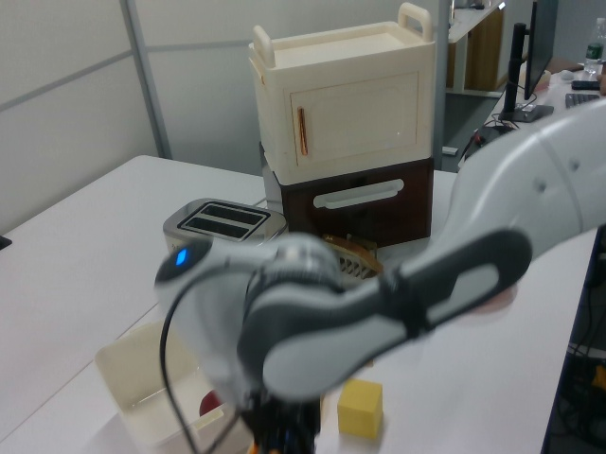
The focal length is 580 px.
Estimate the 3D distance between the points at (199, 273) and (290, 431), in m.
0.258
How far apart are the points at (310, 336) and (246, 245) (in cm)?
13.1
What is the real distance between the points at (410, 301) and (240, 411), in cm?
26.9
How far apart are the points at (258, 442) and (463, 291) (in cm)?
31.6
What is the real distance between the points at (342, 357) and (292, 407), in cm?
19.7
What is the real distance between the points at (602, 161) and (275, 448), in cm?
44.9
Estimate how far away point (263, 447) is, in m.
0.642
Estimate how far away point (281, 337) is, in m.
0.456
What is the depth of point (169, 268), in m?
0.540
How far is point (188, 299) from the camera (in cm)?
52.9
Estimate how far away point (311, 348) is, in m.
0.455
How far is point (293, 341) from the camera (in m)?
0.455
